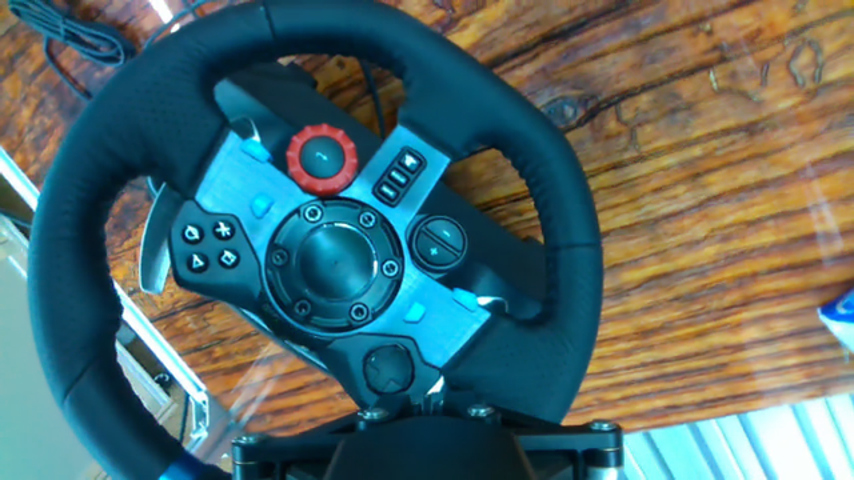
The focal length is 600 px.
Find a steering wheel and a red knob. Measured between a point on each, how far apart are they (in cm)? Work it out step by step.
Steering wheel: pixel (150, 131), depth ≈ 29.0 cm
Red knob: pixel (322, 151), depth ≈ 30.7 cm
Gap across the image ≈ 7.9 cm
Depth gap = 30.7 − 29.0 = 1.7 cm
Straight-line distance = √(gap across the image² + depth gap²) = √(7.9² + 1.7²) = 8.1 cm
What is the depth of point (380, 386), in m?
0.30
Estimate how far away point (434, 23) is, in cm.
39.9
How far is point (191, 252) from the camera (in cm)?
29.9
